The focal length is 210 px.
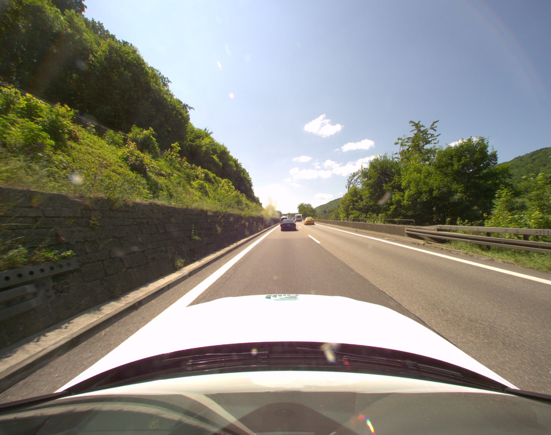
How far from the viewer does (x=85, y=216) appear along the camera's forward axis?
374cm

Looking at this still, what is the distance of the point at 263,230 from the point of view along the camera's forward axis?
24.7m

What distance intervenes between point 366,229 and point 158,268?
18.5 m

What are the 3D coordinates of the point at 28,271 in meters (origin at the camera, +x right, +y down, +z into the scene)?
(-3.20, 0.70, 2.63)

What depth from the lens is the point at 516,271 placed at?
551cm

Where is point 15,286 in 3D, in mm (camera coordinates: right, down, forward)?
(-3190, 842, 2492)

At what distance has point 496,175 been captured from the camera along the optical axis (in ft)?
53.5

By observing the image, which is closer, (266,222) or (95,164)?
(95,164)

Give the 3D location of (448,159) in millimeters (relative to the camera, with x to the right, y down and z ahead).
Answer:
(14232, -4713, 17390)

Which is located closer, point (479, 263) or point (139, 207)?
point (139, 207)

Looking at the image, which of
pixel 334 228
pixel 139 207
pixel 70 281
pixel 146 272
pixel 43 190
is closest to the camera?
pixel 70 281

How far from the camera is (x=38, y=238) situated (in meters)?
2.94

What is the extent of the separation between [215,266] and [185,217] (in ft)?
7.35

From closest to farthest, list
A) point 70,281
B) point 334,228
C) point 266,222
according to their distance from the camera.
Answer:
point 70,281, point 334,228, point 266,222

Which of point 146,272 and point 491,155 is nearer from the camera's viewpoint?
point 146,272

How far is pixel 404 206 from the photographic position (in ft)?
65.6

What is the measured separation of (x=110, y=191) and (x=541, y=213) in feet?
59.8

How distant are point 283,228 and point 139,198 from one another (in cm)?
1832

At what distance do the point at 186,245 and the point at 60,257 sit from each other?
3782 mm

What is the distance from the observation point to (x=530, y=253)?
6331 millimetres

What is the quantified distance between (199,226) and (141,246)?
3538 millimetres

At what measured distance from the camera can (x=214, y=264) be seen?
6975 mm

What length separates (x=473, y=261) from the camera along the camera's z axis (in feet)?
22.3
